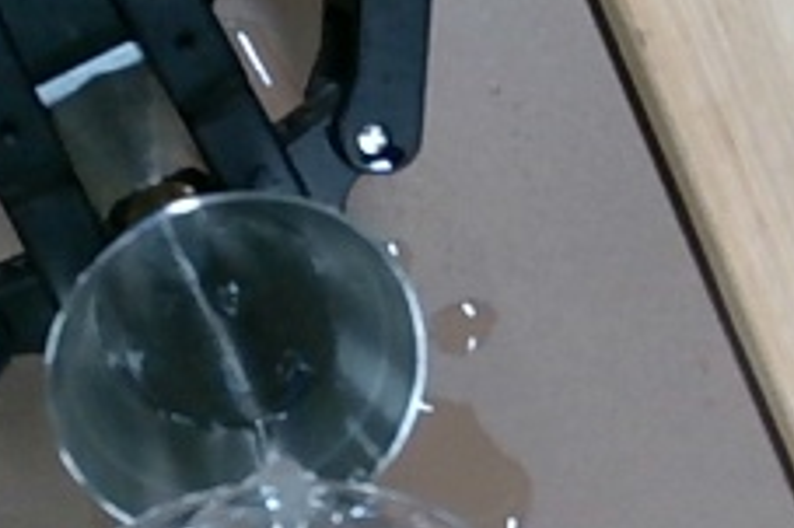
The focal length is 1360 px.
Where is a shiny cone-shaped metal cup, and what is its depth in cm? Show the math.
Position in the image: (243, 326)
Endpoints: (49, 375), (418, 315)
Size in pixels = sqrt((418 - 49)^2 + (375 - 315)^2) = 374 px
Physical size: about 4.4 cm
Distance = focal length * physical size / size in pixels = 1360 * 4.4 / 374 = 16.0 cm
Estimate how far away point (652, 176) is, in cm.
29.8
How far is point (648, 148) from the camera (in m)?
0.30
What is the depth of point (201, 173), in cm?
17.1
